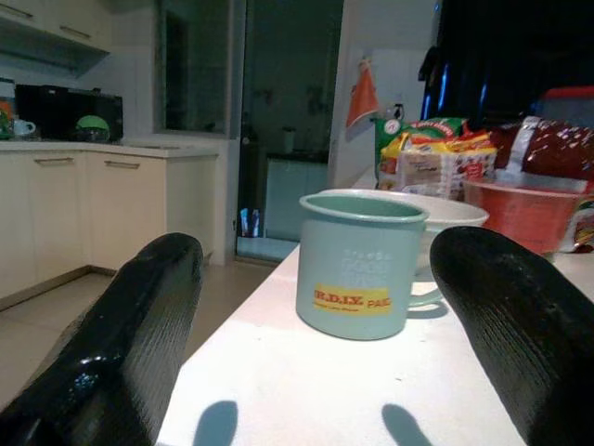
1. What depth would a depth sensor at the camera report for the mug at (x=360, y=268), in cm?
Around 22.5 cm.
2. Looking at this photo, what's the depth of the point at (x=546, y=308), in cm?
I'd estimate 6.4 cm.
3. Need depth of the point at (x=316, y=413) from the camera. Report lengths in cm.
Maybe 17.1 cm.
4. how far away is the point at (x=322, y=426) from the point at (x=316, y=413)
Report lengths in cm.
Roughly 0.8 cm in a straight line.
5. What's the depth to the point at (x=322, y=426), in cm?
I'd estimate 16.3 cm.
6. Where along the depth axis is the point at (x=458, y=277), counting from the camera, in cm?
About 8.9 cm.
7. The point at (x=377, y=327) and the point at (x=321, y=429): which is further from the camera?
The point at (x=377, y=327) sits farther back.
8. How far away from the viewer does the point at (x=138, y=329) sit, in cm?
About 6.2 cm from the camera.
